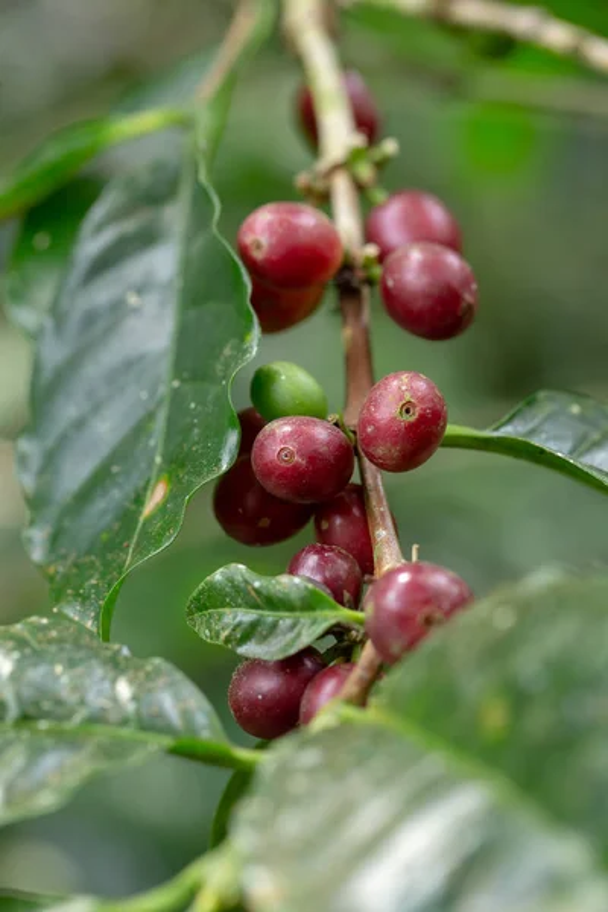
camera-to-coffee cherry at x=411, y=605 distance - 204 mm
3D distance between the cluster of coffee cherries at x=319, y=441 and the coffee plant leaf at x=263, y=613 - 28 mm
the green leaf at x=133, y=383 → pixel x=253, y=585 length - 76 mm
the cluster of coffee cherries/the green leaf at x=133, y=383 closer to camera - the cluster of coffee cherries
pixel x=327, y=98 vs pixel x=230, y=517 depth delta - 87 mm
